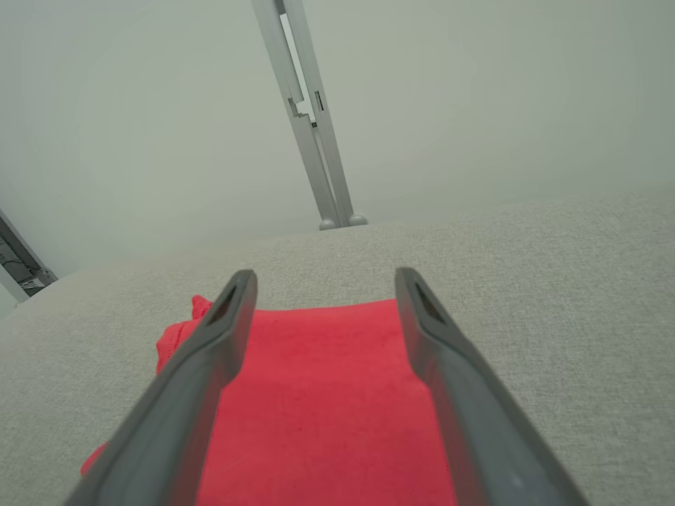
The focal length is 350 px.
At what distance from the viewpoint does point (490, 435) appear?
6.3 cm

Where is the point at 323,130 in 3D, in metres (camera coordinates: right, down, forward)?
(-0.027, -0.242, 0.684)

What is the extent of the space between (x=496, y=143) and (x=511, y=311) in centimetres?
47.7

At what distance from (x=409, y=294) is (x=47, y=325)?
0.538 metres

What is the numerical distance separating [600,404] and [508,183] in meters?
0.562

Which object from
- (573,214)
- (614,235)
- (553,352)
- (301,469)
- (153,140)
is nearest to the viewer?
(301,469)

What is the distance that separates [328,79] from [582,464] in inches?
25.00

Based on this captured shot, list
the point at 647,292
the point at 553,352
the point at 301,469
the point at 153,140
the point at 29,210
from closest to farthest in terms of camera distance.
the point at 301,469, the point at 553,352, the point at 647,292, the point at 153,140, the point at 29,210

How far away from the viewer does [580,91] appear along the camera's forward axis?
0.573 m

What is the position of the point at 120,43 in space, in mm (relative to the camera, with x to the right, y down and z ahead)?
(-432, -419, 650)

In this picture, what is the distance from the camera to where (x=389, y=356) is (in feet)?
0.696

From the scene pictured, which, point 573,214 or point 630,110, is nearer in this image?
point 573,214

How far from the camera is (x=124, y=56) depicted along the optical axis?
2.180 ft

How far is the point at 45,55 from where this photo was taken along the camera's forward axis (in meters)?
0.684

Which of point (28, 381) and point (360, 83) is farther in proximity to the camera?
point (360, 83)

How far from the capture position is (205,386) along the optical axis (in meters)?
0.070

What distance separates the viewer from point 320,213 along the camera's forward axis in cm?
79.8

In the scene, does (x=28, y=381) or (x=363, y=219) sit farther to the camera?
(x=363, y=219)

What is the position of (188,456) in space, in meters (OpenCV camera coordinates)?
(-0.026, 0.036, 0.059)

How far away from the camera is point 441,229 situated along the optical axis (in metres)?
0.396

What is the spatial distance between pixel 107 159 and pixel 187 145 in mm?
238

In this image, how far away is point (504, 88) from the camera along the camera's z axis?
0.591 metres

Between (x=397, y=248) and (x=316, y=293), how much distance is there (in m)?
0.102
